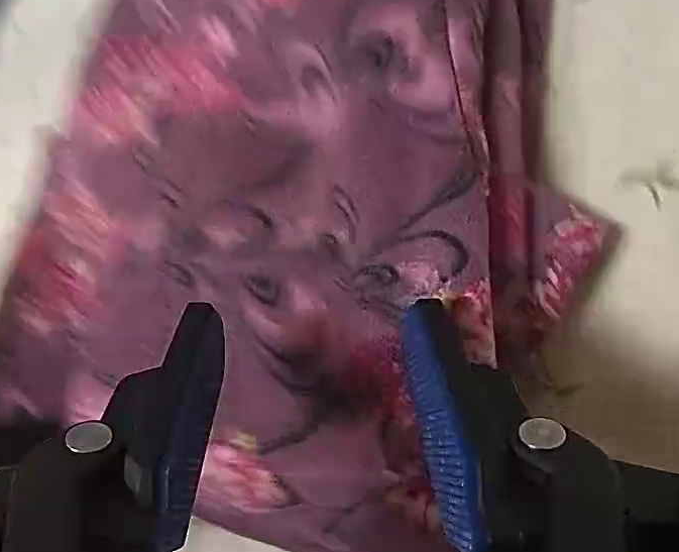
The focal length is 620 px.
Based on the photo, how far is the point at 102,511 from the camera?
0.074 m

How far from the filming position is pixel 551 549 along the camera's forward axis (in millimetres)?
65

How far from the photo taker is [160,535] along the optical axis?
74 mm

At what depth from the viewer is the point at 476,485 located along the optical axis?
0.259 ft

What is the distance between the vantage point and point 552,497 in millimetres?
73

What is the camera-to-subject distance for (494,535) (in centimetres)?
7.2

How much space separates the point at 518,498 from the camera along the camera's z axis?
0.078 m

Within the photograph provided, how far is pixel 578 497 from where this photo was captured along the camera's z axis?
7.2cm

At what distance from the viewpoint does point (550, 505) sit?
0.236ft
